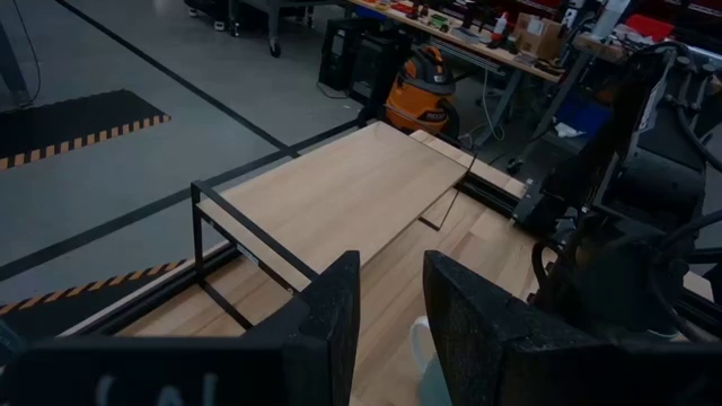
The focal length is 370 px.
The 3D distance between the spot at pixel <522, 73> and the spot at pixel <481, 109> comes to 0.70 m.
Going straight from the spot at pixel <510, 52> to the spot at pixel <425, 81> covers 0.66 m.
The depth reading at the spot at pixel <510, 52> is 2.68 m.
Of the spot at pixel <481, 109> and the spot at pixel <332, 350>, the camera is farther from the spot at pixel <481, 109>.
